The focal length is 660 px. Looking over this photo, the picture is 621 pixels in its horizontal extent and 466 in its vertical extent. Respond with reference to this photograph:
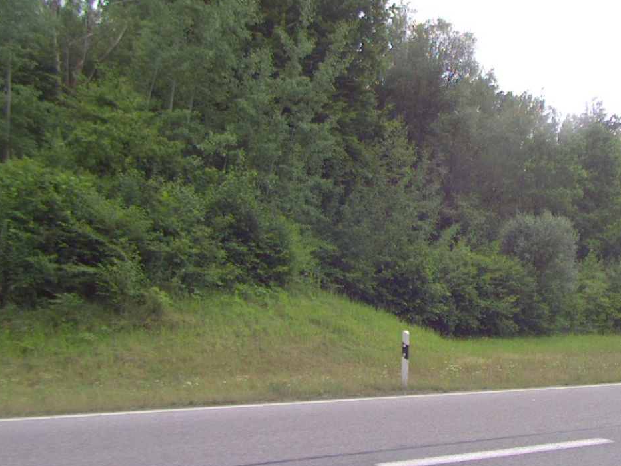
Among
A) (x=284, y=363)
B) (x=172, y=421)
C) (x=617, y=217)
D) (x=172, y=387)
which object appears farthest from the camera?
(x=617, y=217)

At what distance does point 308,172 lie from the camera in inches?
937

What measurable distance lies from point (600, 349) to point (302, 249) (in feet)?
37.6

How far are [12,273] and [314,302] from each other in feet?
24.5

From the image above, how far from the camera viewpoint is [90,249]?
15.3 m

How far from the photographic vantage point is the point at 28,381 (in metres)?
12.0

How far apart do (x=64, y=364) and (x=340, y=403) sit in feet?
20.1

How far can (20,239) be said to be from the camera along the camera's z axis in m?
14.7

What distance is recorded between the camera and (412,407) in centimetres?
893

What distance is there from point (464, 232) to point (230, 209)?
1776cm

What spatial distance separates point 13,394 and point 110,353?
8.79ft

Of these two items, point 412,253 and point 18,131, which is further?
point 412,253

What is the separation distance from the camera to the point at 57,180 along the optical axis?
15.6 m

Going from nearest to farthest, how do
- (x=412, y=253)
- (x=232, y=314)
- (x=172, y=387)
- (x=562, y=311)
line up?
(x=172, y=387) → (x=232, y=314) → (x=412, y=253) → (x=562, y=311)

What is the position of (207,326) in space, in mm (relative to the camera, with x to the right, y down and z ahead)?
(-2322, 2067, 15291)

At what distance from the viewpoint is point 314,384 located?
445 inches

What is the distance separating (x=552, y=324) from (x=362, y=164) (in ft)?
44.4

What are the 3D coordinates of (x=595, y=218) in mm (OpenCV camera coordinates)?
(21026, -1119, 46745)

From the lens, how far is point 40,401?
940cm

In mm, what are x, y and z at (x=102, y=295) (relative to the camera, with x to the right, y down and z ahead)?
(-4502, 1360, 15009)

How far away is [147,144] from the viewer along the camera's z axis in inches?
727

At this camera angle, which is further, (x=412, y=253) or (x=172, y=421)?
(x=412, y=253)

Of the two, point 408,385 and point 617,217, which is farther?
point 617,217
